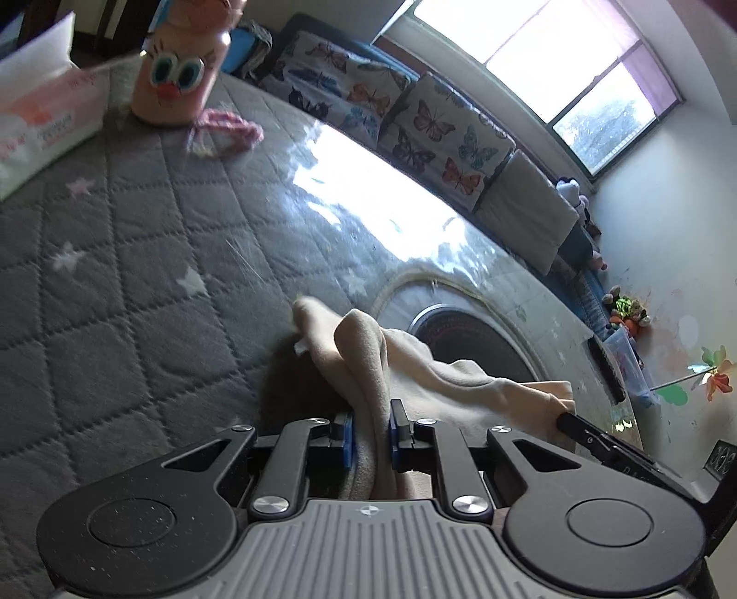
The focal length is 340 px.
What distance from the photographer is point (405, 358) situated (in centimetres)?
21.3

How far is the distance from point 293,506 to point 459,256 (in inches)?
16.91

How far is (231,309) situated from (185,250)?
55 millimetres

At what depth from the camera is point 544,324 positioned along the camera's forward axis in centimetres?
52.2

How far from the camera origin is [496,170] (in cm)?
164.4

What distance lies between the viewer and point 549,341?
49.9 centimetres

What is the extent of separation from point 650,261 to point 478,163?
1.35 m

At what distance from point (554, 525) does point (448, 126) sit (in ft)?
5.84

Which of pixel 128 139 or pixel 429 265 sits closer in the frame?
pixel 128 139

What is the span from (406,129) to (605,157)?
2.07 meters

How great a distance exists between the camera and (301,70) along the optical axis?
1201mm

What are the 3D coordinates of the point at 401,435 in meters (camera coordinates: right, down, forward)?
(0.009, 0.035, 0.108)

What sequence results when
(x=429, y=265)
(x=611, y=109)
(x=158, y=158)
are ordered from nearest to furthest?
1. (x=158, y=158)
2. (x=429, y=265)
3. (x=611, y=109)

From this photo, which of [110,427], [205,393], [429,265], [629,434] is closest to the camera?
[110,427]

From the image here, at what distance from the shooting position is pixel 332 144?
1.379 feet

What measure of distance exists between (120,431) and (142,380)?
1.18 inches

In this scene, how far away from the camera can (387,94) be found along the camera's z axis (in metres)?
1.38

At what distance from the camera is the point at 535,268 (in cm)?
185.3

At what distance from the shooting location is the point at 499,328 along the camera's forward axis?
1.347 feet

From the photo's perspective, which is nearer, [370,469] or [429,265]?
[370,469]

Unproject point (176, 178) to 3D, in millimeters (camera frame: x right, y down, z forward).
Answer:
(-160, -120, 229)

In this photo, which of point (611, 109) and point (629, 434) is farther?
point (611, 109)

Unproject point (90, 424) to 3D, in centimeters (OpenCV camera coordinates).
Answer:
(-13.5, 4.7, 11.8)
